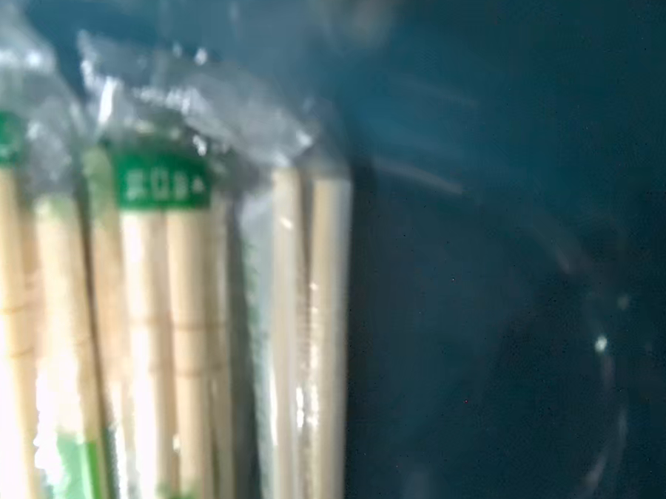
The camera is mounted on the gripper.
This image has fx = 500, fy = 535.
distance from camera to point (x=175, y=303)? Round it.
~7 cm.
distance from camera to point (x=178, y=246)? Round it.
~7 cm.
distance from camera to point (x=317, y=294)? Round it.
~8 cm.
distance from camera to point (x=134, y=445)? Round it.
~8 cm.
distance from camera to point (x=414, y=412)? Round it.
~8 cm.
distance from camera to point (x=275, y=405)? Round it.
~8 cm.
